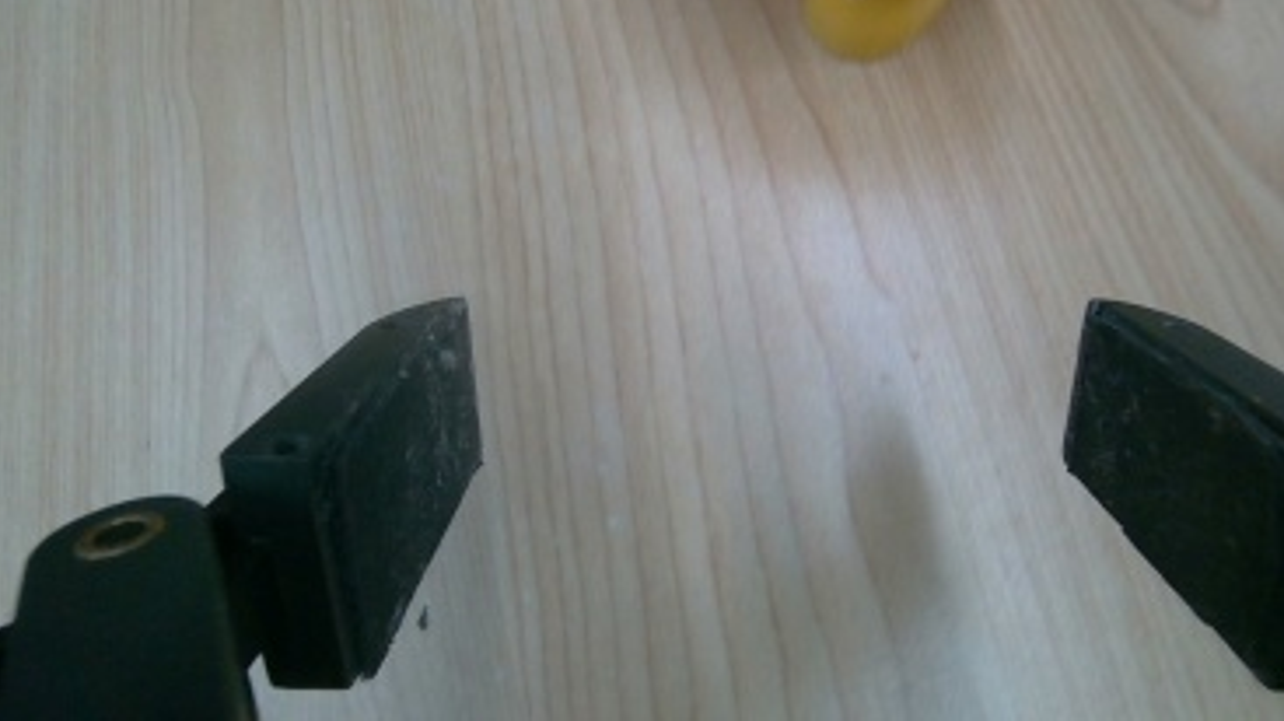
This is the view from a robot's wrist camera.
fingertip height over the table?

The drop is 4.3 cm.

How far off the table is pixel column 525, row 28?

Its height is 0.0 cm.

